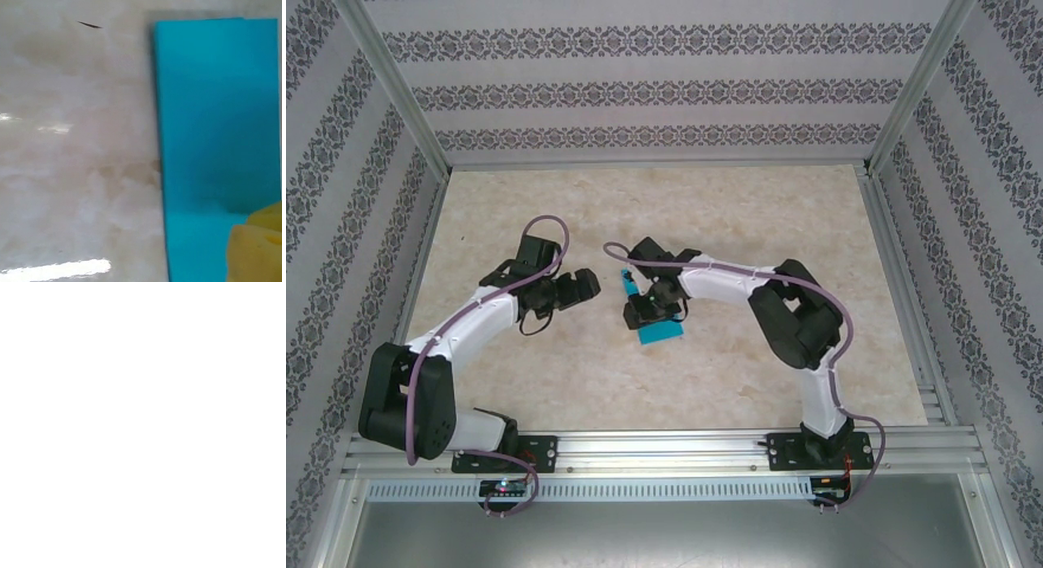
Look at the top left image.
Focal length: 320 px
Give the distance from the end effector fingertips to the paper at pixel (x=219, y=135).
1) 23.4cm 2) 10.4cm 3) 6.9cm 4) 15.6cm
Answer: 4)
